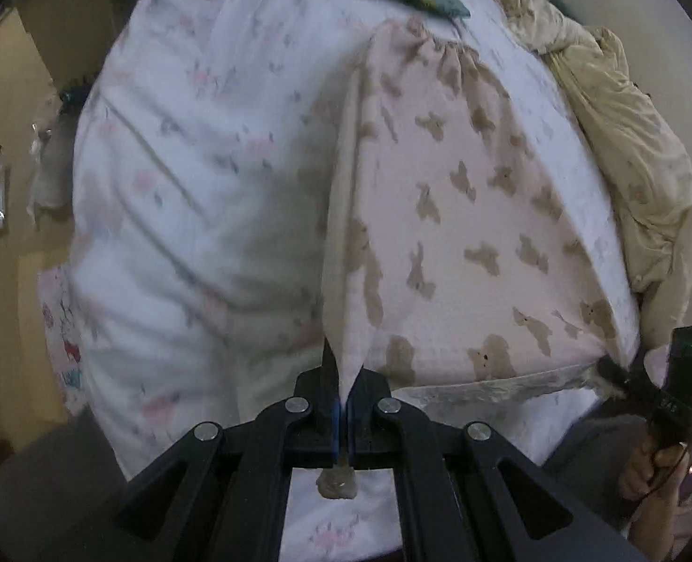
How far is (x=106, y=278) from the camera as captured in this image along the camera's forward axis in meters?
0.14

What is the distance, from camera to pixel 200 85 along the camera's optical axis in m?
0.18

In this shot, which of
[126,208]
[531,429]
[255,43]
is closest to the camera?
[126,208]

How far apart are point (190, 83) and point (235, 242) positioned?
148mm

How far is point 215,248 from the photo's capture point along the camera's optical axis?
0.591ft

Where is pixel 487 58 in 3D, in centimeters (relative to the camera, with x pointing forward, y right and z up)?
(35.8, 25.8, 39.5)

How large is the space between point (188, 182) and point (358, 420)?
184mm

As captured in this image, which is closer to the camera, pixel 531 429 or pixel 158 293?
pixel 158 293

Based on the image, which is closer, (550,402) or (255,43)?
(255,43)

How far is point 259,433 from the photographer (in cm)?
6.4

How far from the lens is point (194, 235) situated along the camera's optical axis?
175 millimetres

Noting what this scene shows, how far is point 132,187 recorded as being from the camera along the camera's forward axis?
0.16 meters

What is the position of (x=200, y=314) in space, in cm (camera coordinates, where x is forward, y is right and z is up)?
(17.2, -9.5, -2.2)

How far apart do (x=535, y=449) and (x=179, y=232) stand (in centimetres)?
51.4

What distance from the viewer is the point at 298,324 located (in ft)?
0.65

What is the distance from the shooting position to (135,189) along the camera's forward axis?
15.7 centimetres

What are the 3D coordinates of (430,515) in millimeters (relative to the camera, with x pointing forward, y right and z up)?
(40, 16, -45)

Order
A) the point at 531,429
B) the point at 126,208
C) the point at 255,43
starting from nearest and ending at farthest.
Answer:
the point at 126,208, the point at 255,43, the point at 531,429

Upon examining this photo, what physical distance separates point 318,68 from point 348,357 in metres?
0.27

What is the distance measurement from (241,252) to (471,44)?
518 mm

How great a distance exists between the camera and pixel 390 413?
0.07 m

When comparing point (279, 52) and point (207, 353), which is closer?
point (207, 353)

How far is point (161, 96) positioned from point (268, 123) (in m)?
0.10
